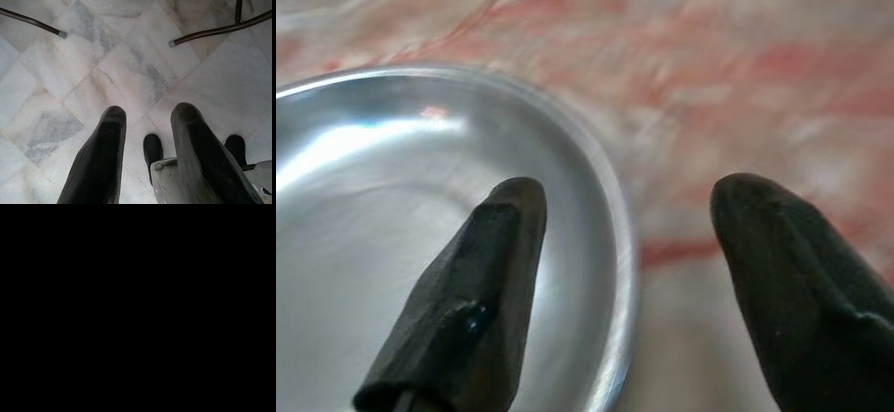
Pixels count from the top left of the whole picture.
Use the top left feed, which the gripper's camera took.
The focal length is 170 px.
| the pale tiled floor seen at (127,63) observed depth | 67.9 centimetres |
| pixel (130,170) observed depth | 64.9 centimetres |
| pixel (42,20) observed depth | 70.8 centimetres |
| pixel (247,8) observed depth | 68.9 centimetres |
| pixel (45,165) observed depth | 66.4 centimetres |
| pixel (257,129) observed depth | 64.3 centimetres |
